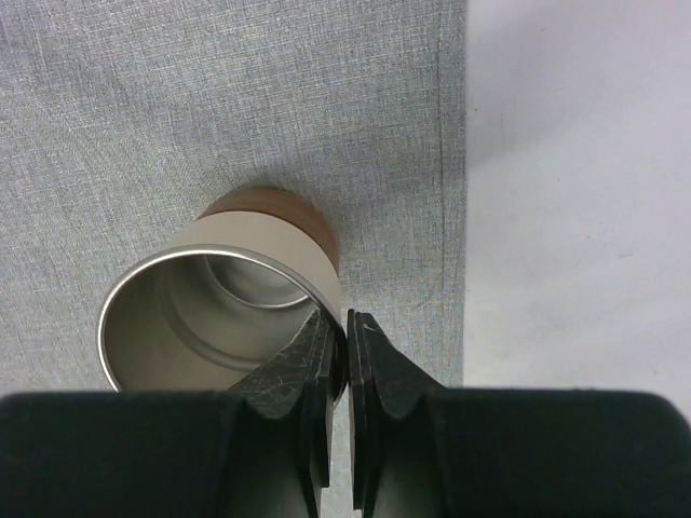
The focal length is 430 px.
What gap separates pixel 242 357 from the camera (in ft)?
0.58

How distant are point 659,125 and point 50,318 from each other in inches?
12.09

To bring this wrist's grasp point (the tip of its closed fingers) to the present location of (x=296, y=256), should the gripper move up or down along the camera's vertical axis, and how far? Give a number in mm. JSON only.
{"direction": "up", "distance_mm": 19}

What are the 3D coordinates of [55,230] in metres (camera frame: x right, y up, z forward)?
(-0.139, 0.013, 0.204)

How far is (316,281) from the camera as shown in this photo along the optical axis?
13.1 centimetres

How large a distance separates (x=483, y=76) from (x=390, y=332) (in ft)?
0.42

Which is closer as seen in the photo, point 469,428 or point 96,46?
point 469,428

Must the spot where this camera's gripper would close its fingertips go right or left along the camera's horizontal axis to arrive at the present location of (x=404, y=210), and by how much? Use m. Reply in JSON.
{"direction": "right", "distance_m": 0.031}

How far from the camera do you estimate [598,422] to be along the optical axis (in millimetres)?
31

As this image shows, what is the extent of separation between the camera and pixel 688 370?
229 millimetres

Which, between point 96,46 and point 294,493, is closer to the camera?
point 294,493

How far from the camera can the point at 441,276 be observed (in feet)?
0.68

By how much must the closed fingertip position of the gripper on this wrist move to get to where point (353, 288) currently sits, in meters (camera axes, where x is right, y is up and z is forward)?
(0.008, 0.003, 0.063)

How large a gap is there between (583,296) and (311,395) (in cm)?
18.5

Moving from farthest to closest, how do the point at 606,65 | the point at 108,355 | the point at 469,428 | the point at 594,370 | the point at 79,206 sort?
the point at 594,370 → the point at 79,206 → the point at 606,65 → the point at 108,355 → the point at 469,428

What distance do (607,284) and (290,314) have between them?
0.15 meters

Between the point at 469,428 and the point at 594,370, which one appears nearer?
the point at 469,428

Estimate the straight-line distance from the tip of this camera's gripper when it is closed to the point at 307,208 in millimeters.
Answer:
56

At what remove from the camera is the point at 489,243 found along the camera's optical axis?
0.653 ft

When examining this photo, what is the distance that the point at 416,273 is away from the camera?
20.8 centimetres

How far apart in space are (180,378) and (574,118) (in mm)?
186

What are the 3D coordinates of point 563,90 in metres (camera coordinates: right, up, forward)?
(0.088, 0.067, 0.169)

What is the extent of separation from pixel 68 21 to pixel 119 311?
0.390 ft

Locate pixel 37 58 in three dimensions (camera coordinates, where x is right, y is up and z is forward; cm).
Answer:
(-12.4, 8.0, 17.0)

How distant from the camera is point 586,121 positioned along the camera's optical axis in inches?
6.83

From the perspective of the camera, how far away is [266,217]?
0.15 metres

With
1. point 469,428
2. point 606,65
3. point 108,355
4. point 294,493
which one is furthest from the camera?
point 606,65
